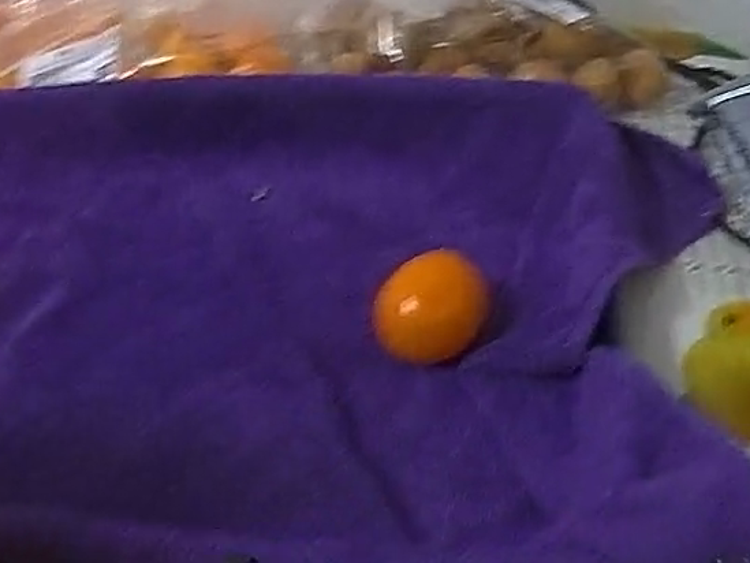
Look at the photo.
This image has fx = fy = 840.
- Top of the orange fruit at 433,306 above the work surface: 33 mm
